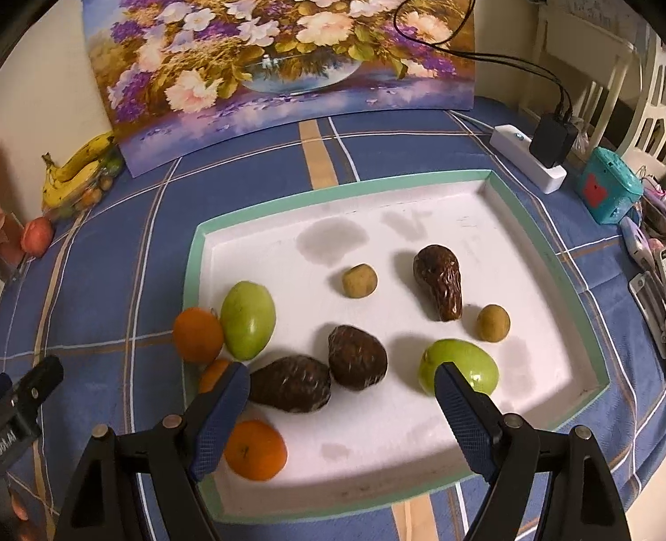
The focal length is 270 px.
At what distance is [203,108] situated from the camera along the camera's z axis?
12.23 inches

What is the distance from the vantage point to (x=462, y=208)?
239mm

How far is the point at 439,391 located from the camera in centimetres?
9.9

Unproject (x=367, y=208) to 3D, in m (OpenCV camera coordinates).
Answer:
(0.031, -0.056, 0.243)

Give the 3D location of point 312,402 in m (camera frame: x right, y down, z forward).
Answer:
(-0.011, 0.072, 0.138)

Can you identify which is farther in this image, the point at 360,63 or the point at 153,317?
the point at 360,63

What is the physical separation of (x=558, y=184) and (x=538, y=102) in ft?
1.07

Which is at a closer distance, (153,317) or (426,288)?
(426,288)

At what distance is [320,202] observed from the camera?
9.12 inches

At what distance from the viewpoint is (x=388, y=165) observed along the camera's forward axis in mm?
275

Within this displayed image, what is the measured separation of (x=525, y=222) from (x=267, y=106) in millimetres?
352

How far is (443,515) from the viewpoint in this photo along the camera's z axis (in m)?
0.11

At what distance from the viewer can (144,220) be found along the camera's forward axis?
0.28m

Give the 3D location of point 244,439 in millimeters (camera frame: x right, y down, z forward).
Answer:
(-49, 91, 123)

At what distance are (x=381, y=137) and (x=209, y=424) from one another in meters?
0.34

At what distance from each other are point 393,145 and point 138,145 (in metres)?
0.38

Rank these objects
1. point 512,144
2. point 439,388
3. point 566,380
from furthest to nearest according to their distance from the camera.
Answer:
point 512,144 → point 566,380 → point 439,388

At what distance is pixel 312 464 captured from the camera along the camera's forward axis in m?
0.14

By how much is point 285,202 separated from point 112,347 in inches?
8.52

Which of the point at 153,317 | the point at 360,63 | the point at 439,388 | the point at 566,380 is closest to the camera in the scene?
the point at 439,388

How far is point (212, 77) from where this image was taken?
282 mm

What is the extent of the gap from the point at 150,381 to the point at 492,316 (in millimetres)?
264

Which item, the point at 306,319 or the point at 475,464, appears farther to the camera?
the point at 306,319
